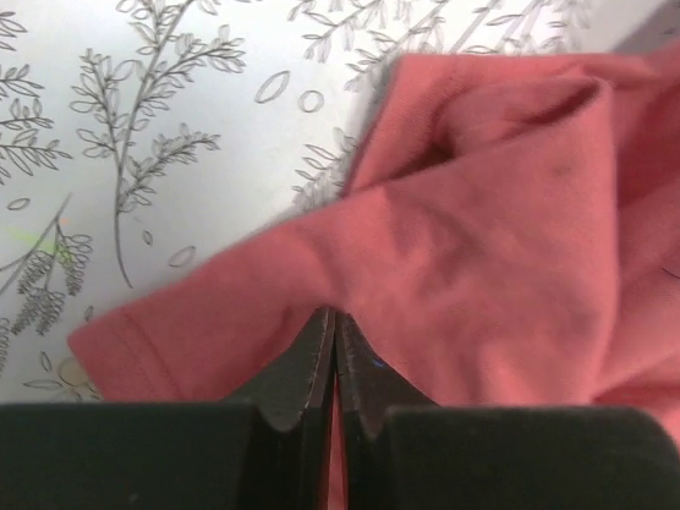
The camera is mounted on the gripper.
Question: depth of point (570,155)
Answer in m. No need to be exact.
Answer: ~0.12 m

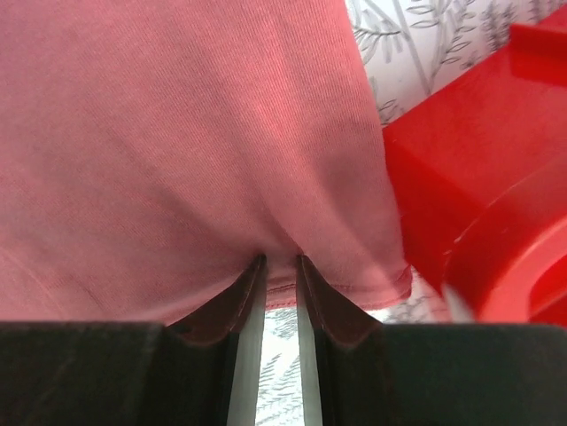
Question: depth of point (386,104)
Answer in m. No need to be exact.
Answer: ~0.13 m

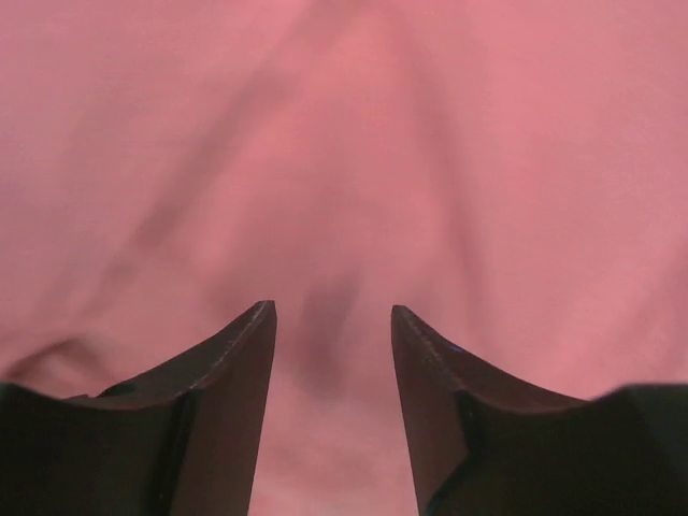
Question: depth of point (226,33)
Answer in m. No need to be exact.
Answer: ~0.14 m

